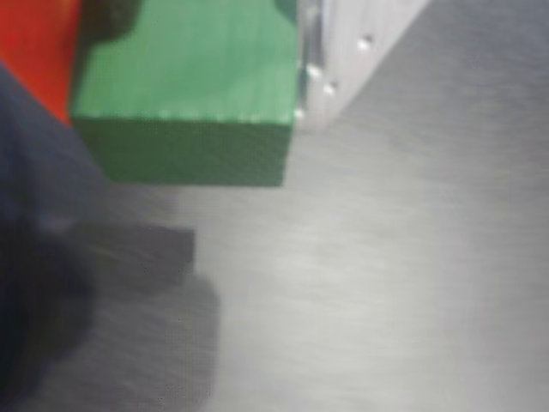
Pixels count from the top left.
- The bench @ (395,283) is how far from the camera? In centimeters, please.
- 11.2 cm
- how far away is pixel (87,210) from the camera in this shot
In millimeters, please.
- 106 mm
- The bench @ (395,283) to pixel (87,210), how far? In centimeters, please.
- 6.2 cm
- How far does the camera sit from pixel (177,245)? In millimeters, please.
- 105 mm
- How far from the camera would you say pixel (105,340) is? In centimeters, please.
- 9.9 cm
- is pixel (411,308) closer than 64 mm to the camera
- no
